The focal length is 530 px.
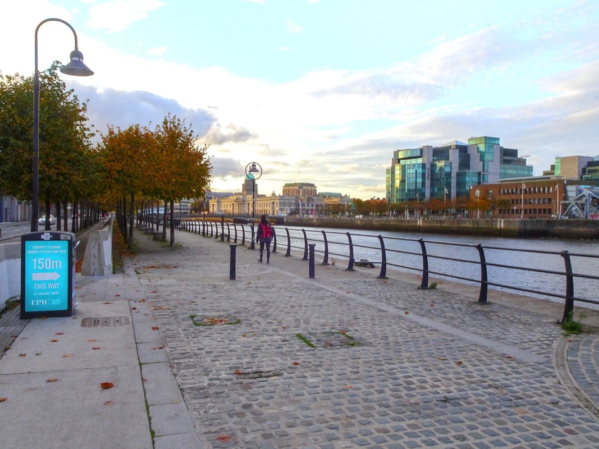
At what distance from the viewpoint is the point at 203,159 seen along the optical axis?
3007 centimetres

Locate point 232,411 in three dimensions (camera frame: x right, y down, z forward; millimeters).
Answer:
(-588, 1630, 4620)

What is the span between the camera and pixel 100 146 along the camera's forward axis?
96.5ft

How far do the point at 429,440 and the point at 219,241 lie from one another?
1145 inches

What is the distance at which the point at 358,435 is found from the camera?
4153 mm

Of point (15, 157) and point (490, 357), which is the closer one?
point (490, 357)

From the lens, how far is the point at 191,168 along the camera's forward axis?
27.6 meters

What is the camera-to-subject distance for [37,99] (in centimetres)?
1191

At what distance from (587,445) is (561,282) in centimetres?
2104

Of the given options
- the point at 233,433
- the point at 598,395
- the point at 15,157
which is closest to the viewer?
the point at 233,433

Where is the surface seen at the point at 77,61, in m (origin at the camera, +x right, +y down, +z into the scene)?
(-5.27, -3.87, 12.56)

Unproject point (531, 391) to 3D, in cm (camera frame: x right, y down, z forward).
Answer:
(230, 166, 525)

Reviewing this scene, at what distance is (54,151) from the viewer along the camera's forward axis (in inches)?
829

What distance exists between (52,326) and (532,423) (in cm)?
641

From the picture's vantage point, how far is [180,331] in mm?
7614

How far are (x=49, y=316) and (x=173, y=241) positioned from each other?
1907cm

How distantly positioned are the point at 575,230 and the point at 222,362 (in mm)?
83374

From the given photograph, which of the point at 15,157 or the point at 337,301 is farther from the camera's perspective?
the point at 15,157

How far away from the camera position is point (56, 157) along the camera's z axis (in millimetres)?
21141

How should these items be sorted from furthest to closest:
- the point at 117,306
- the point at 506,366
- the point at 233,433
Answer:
the point at 117,306, the point at 506,366, the point at 233,433

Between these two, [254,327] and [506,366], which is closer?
[506,366]

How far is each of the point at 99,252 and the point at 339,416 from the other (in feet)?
35.2

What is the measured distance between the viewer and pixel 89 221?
61898 mm
